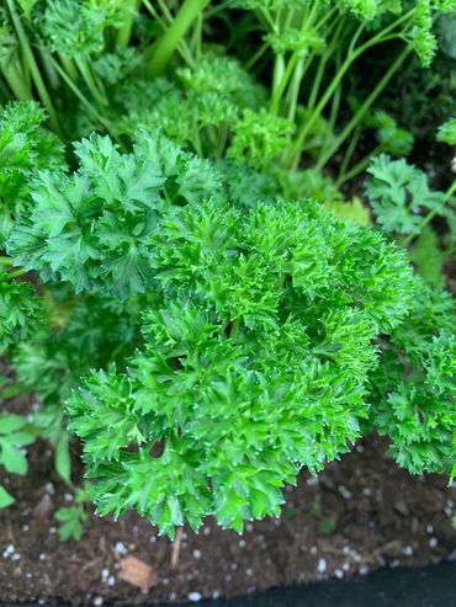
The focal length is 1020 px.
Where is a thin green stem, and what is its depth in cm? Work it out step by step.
Position in the image: (339, 78)
Edge pixels: (289, 161), (412, 10)
Size in pixels = √((412 − 289)² + (161 − 10)²) = 195 px
Real size ≈ 8.6 cm
Depth = focal length × real size ÷ size in pixels = 1020 × 8.6 ÷ 195 = 45.0 cm
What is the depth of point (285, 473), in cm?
33.0
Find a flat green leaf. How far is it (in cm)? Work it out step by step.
Position in the image: (63, 458)
Edge pixels: (63, 434), (68, 484)
Size in pixels = √((68 − 63)² + (484 − 434)²) = 50 px
Real size ≈ 2.3 cm
Depth = focal length × real size ÷ size in pixels = 1020 × 2.3 ÷ 50 = 46.9 cm
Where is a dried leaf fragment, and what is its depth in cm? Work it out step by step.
Position in the image: (137, 573)
Edge pixels: (121, 563), (157, 584)
Size in pixels = √((157 − 121)² + (584 − 563)²) = 42 px
Real size ≈ 1.9 cm
Depth = focal length × real size ÷ size in pixels = 1020 × 1.9 ÷ 42 = 46.1 cm
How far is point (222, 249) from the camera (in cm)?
35.6
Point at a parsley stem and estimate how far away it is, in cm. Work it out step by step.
Position in the image: (362, 110)
Edge pixels: (317, 169), (409, 48)
Size in pixels = √((409 − 317)² + (169 − 48)²) = 152 px
Real size ≈ 7.6 cm
Depth = focal length × real size ÷ size in pixels = 1020 × 7.6 ÷ 152 = 51.0 cm
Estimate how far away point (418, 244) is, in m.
0.493
